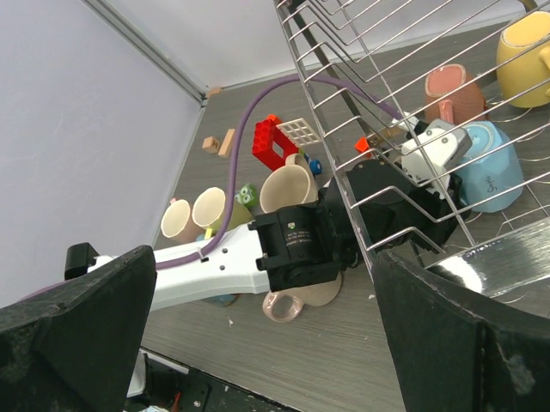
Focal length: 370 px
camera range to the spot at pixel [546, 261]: 4.9 inches
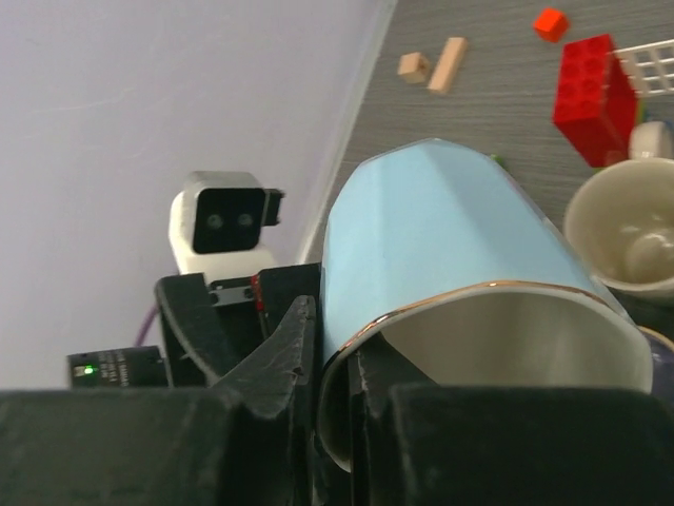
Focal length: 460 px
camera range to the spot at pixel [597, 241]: 13.9 inches
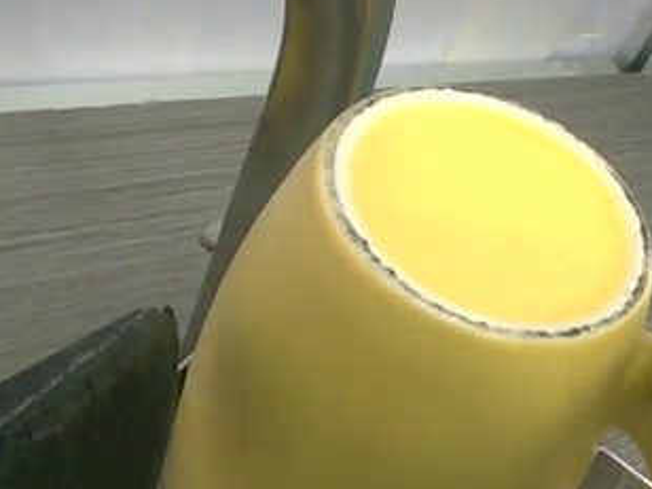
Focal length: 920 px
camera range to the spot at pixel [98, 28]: 14.4 inches
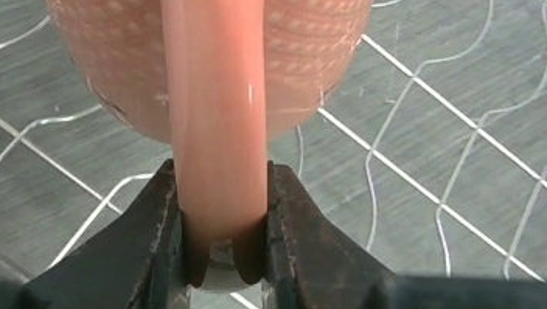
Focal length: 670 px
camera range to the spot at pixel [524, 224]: 14.1 inches
